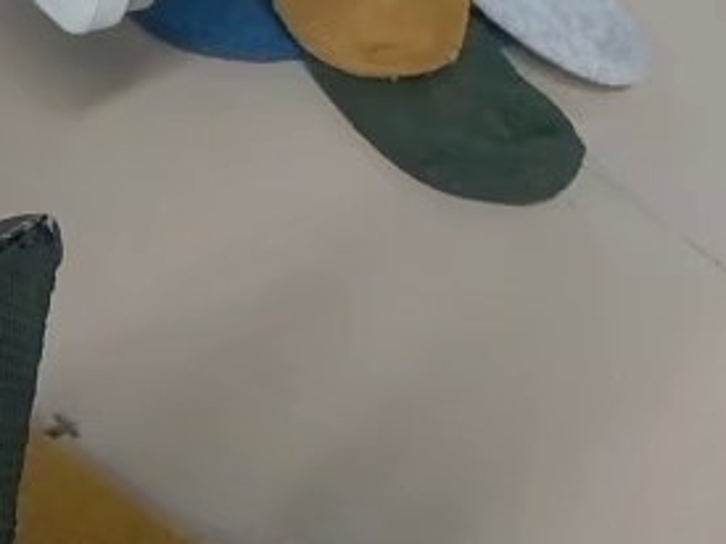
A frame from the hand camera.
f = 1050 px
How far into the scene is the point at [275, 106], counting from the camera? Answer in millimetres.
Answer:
Looks like 336 millimetres.
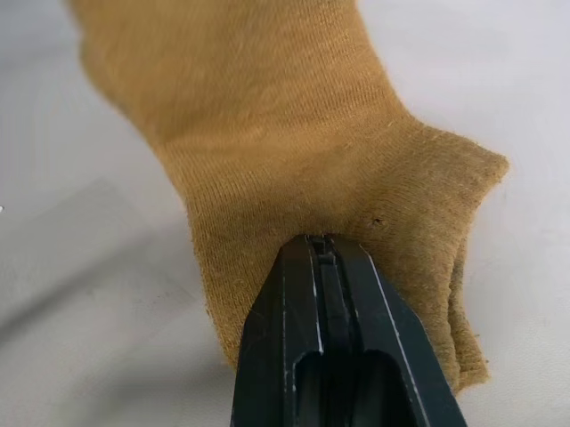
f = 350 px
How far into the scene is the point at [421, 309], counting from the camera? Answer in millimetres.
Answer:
Looks like 81 millimetres.
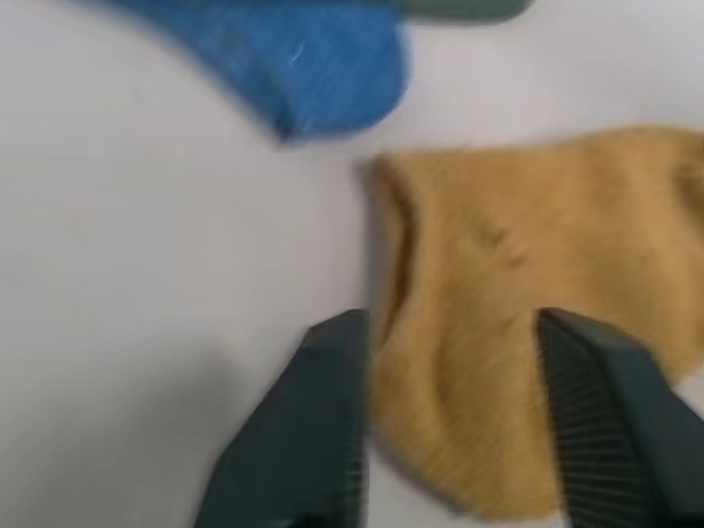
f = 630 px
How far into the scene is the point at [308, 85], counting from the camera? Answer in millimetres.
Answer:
Looks like 152 millimetres.
